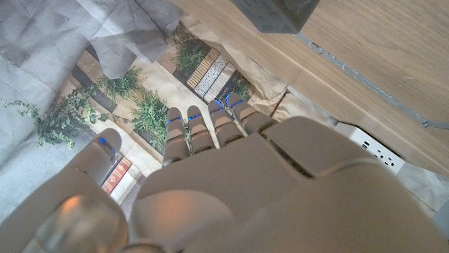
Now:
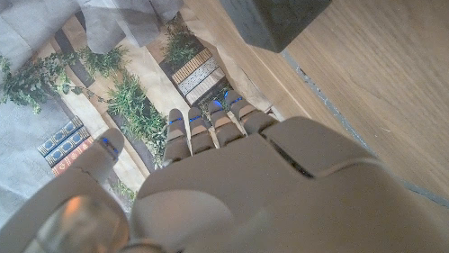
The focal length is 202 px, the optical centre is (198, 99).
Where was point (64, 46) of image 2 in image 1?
[82, 80]
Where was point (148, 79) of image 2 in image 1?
[165, 91]
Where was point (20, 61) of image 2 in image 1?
[46, 104]
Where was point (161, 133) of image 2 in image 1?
hidden
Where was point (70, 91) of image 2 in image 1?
[97, 120]
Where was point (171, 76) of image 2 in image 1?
[186, 82]
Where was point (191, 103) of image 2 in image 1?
[209, 102]
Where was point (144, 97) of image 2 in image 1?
[165, 108]
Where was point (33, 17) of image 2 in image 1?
[49, 61]
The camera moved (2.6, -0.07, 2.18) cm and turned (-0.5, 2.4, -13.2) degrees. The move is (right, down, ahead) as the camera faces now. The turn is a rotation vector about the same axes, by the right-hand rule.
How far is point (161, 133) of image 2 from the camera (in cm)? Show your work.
Same point in image 1: hidden, so can't triangulate
Depth by eye ≈ 53.6 cm
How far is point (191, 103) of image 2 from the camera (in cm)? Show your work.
Same point in image 1: (209, 102)
Lens distortion: small
Without the rotation = (209, 102) rotated by (0.5, -2.4, 13.2) degrees = (200, 102)
Disparity in x = 200 - 191 = 9 px, too small to triangulate
Depth by eye ≈ 52.7 cm
